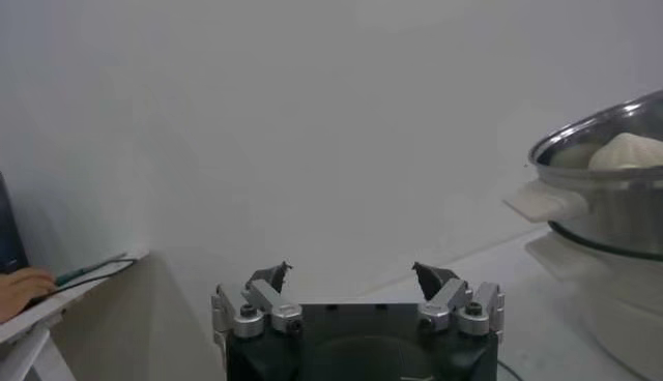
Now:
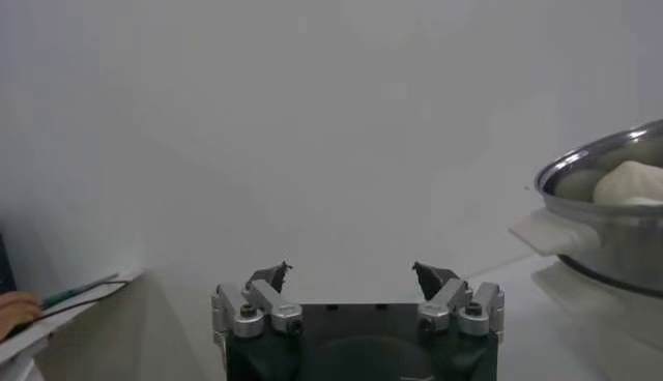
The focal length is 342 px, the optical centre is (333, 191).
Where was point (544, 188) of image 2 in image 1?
[538, 160]
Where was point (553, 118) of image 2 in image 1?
[553, 96]
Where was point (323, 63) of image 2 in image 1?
[323, 42]
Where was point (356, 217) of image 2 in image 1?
[357, 196]
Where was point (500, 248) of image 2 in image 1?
[499, 226]
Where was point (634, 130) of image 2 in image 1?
[629, 104]
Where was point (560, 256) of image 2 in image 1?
[550, 222]
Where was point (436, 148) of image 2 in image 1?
[436, 127]
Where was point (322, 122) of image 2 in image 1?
[323, 102]
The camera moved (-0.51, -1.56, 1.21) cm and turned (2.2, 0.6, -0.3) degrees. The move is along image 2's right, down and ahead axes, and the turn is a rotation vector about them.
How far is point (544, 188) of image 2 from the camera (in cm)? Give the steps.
In image 1: (538, 160)
Lens distortion: small
Corrected for the turn = (538, 160) rotated by (-2.2, -0.6, 0.3) degrees = (533, 174)
Shift in y = 174 - 188 = -14 px
Pixels from centre = 174 - 191 = -17 px
Depth = (focal length * move down - pixels from centre * move ahead) / shift = (342 * (-1.56) - (-17) * 1.21) / (-14) = (-533.52 - (-20.57)) / (-14) = -512.95 / (-14) = 36.6 cm
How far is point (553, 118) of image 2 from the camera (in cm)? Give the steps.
In image 1: (553, 96)
Lens distortion: small
Corrected for the turn = (553, 96) rotated by (-2.2, -0.6, 0.3) degrees = (546, 112)
Shift in x = 546 - 553 = -7 px, too small to triangulate
Depth ≈ 62.7 cm
